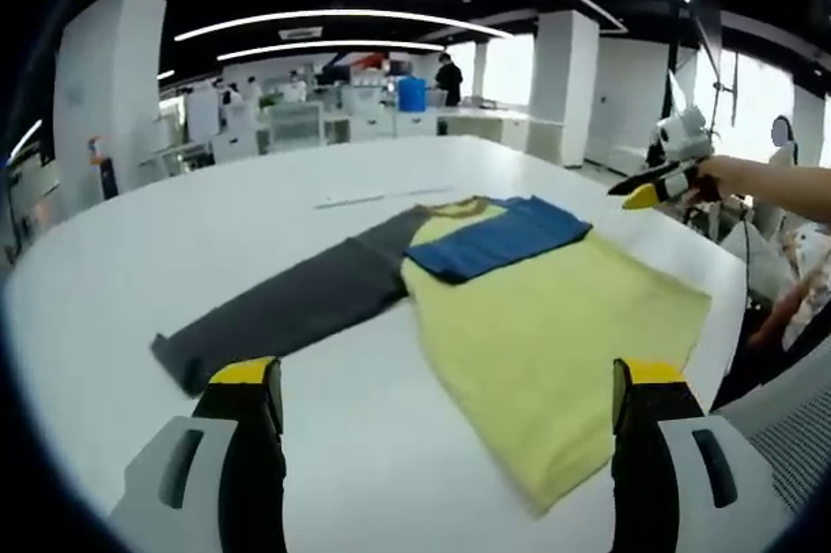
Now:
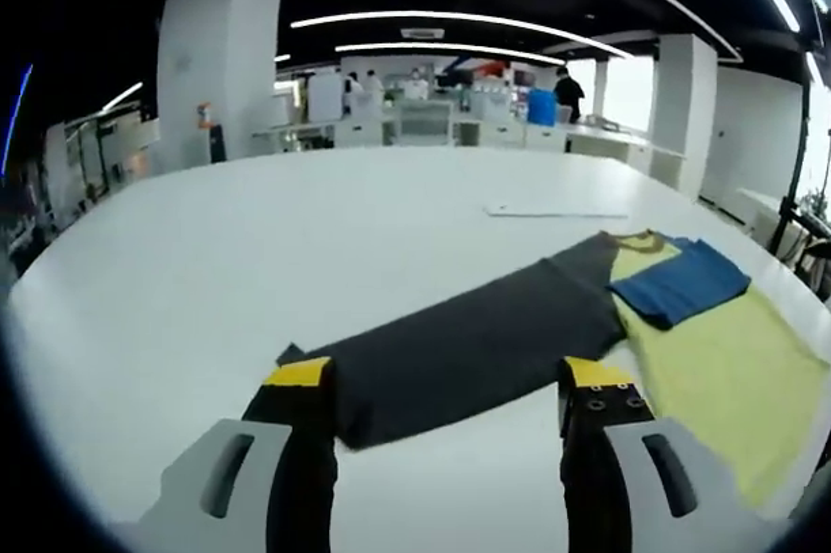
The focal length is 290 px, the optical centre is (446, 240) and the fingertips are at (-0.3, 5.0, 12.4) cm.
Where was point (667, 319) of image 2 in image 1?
[458, 274]
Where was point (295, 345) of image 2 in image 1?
[160, 334]
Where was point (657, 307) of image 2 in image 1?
[452, 265]
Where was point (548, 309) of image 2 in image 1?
[340, 278]
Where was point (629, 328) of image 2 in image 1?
[407, 286]
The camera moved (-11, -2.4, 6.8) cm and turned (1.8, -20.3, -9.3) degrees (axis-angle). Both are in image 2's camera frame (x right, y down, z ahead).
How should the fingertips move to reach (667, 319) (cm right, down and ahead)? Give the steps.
Same point in image 1: (458, 274)
Lens distortion: too large to triangulate
Depth by eye ≈ 22.8 cm
Right of the camera ≈ 23.1 cm
Down from the camera ≈ 8.3 cm
Offset = (right, down, depth) − fingertips = (23.1, 8.3, 22.8) − (-0.3, 5.0, 12.4) = (23.4, 3.3, 10.4) cm
Is that point where the fingertips would close? no
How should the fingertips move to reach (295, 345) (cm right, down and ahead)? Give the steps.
Same point in image 1: (160, 334)
Lens distortion: large, but it has little effect on this depth
With the camera's turn undone = (160, 334) rotated by (-1.8, 20.3, 9.3) degrees = (305, 292)
Parallax in y = 292 − 345 = -53 px
Pixels from centre = 292 − 240 = 52 px
Depth = (focal length × move down − pixels from centre × move ahead) ÷ parallax = (290 × (-2.4) − 52 × 6.8) ÷ (-53) = (-696 − 353.6) ÷ (-53) = -1049.6 ÷ (-53) = 19.8 cm
Right of the camera ≈ -12.0 cm
Down from the camera ≈ 8.4 cm
Offset = (right, down, depth) − fingertips = (-12.0, 8.4, 19.8) − (-0.3, 5.0, 12.4) = (-11.7, 3.4, 7.4) cm
Is that point where the fingertips would close? no
